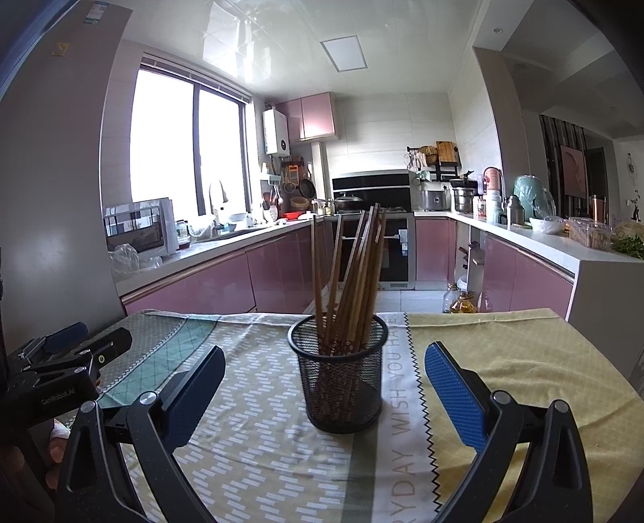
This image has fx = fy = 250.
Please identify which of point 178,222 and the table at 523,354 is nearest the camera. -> the table at 523,354
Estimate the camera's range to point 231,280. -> about 1.10 m
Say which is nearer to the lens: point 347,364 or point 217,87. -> point 347,364
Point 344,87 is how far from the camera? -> about 2.12 m
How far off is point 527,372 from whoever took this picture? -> about 0.21 m
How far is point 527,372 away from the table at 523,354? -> about 0.04 m
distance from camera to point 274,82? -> about 1.87 m
